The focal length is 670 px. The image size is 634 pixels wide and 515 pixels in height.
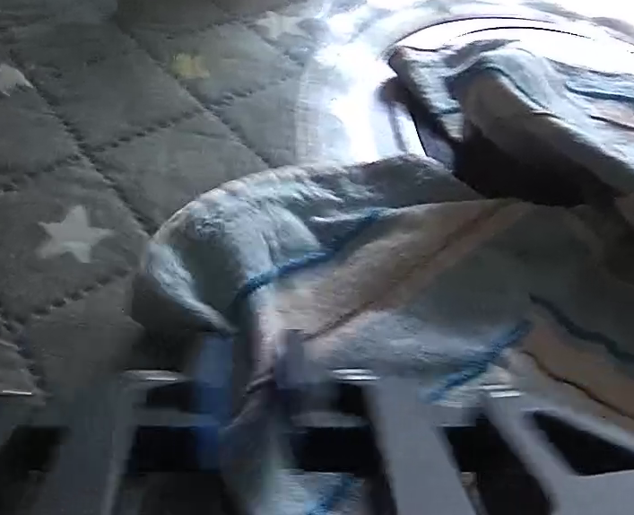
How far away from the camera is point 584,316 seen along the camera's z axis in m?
0.183

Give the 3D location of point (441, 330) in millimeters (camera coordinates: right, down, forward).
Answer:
(33, 20, 174)

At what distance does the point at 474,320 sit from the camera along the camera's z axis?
178mm

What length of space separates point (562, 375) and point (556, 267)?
0.116ft

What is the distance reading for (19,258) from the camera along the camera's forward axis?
0.189 meters

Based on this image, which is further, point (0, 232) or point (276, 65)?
point (276, 65)

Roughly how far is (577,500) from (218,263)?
117 mm

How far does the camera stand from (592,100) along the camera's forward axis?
0.992 ft

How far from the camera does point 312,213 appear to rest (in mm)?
193

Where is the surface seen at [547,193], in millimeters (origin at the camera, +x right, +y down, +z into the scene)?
(75, -19, 206)

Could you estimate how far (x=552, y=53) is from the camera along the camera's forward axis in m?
0.334

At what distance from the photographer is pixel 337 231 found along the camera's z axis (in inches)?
7.47

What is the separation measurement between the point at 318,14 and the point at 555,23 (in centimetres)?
14.9

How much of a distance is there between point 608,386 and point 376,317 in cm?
7.0

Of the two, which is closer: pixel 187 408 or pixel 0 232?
pixel 187 408

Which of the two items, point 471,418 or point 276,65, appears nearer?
point 471,418

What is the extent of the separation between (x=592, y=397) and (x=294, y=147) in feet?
0.452

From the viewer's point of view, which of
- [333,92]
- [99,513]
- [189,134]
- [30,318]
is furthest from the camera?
[333,92]

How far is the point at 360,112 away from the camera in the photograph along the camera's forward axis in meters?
0.267

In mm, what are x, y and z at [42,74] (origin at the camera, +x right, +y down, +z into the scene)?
(-114, -75, 255)

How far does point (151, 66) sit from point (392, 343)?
16.9 centimetres

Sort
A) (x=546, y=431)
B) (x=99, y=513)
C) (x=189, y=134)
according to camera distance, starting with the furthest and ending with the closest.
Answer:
(x=189, y=134), (x=546, y=431), (x=99, y=513)

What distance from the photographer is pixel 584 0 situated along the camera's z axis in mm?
398
